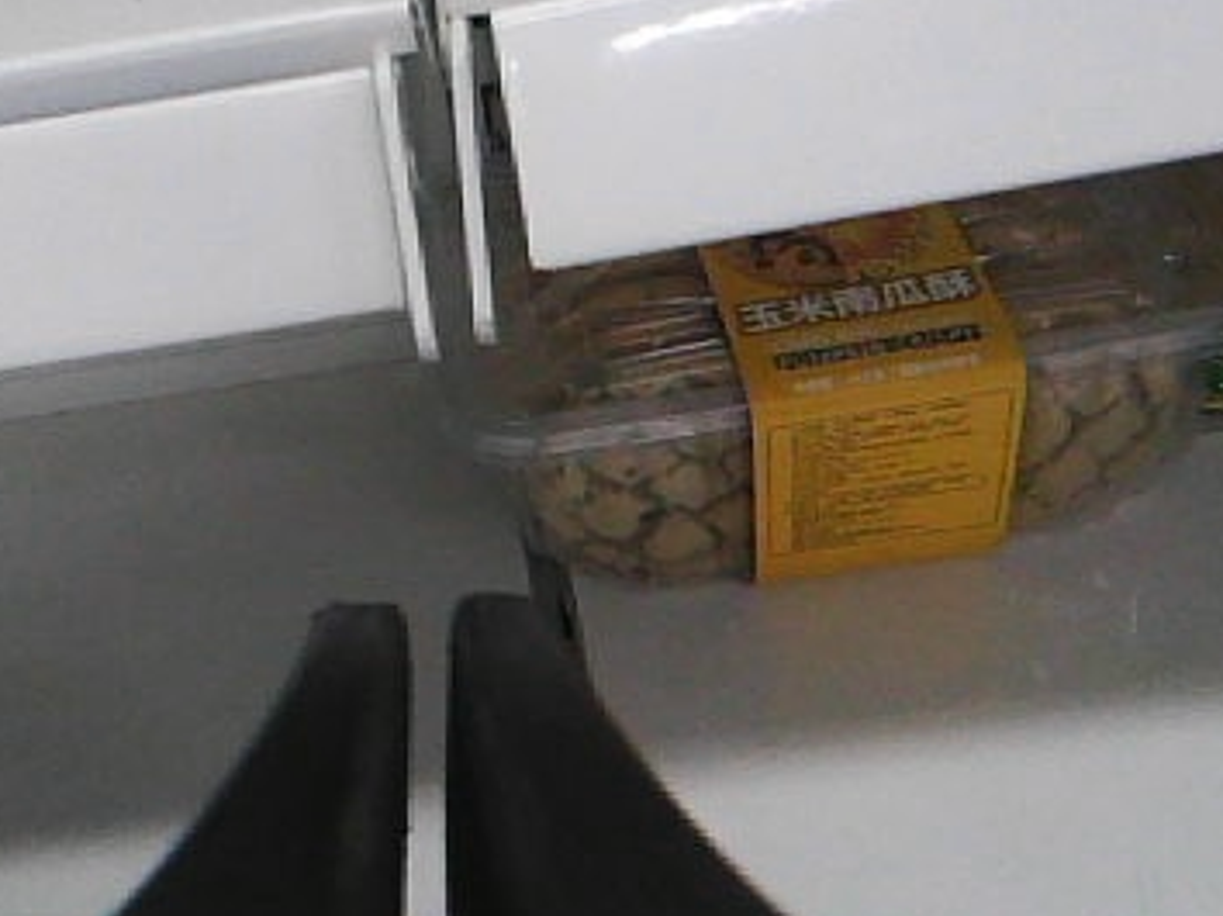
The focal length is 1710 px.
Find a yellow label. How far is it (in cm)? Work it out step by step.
Position in the image: (875, 340)
Edge pixels: (751, 413), (1020, 366)
Apparent size = √((1020 − 751)² + (413 − 366)²) = 273 px
Real size ≈ 7.1 cm
Depth = focal length × real size / apparent size = 1710 × 7.1 / 273 = 44.5 cm
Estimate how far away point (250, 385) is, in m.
0.652
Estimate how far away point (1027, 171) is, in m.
0.186
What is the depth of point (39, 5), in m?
0.218
